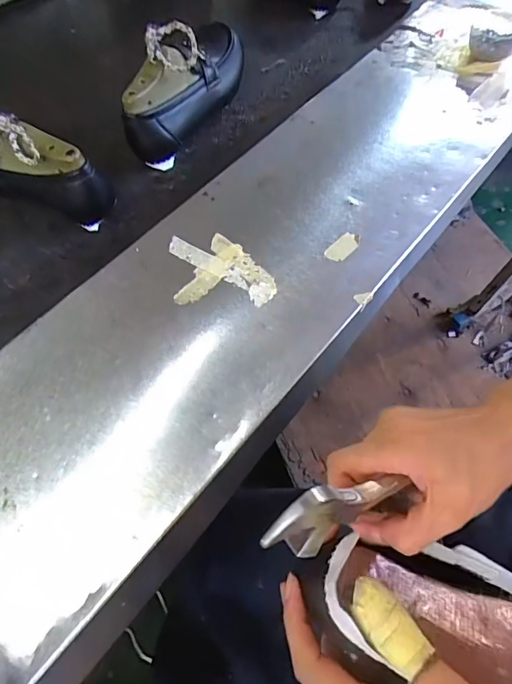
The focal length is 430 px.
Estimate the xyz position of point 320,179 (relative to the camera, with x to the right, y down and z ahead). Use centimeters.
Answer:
(7.0, -17.7, 46.7)

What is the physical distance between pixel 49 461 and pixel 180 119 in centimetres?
41.1

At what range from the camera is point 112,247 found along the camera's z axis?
485 millimetres

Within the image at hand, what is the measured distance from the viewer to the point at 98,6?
811mm

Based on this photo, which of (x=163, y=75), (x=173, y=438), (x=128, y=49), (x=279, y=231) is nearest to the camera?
(x=173, y=438)

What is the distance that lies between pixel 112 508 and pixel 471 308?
36.33 inches

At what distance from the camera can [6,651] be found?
0.926 ft

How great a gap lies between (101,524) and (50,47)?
99.4 cm

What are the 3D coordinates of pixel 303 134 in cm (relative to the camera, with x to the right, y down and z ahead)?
(5.6, -24.3, 50.0)

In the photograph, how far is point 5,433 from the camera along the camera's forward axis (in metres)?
0.353

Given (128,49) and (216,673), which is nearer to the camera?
(216,673)

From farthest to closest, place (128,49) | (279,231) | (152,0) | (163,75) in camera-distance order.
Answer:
(128,49)
(152,0)
(163,75)
(279,231)

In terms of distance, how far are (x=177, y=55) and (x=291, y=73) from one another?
190 millimetres

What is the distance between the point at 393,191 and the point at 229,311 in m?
0.219

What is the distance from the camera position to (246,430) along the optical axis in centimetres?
33.5

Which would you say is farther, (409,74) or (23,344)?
(409,74)

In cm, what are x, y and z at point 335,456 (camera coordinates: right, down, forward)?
(5.4, 7.8, 29.8)

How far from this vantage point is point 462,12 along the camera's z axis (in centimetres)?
61.3

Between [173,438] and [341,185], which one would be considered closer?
[173,438]

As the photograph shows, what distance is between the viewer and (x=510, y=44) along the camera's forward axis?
511 mm

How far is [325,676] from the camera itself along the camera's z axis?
0.902ft

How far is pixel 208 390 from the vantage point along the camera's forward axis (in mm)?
355

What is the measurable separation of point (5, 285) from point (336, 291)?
1.167 feet
